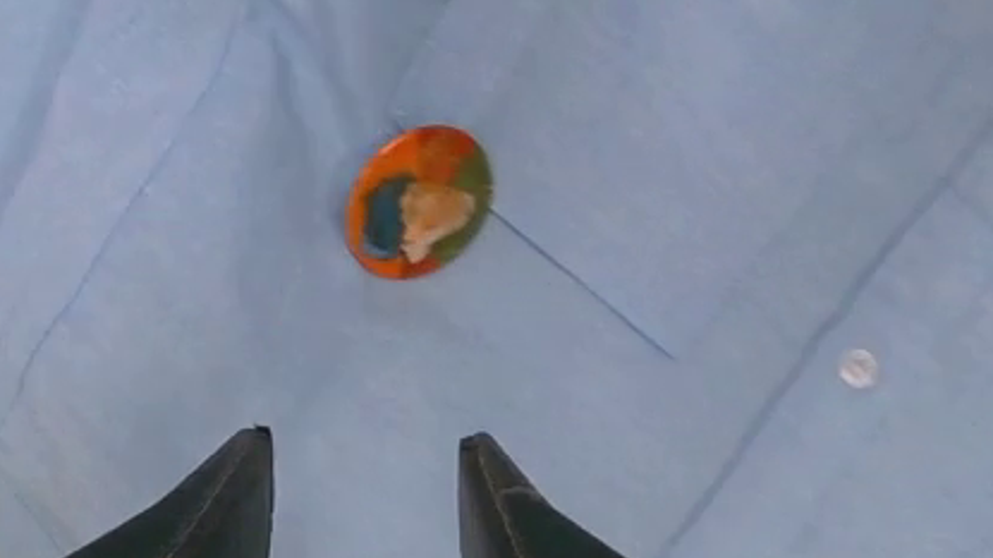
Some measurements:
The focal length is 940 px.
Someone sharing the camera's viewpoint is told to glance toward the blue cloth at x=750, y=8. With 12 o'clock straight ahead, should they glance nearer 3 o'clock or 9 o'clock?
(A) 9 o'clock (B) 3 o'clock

(B)

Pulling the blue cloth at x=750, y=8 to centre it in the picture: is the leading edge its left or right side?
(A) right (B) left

(B)

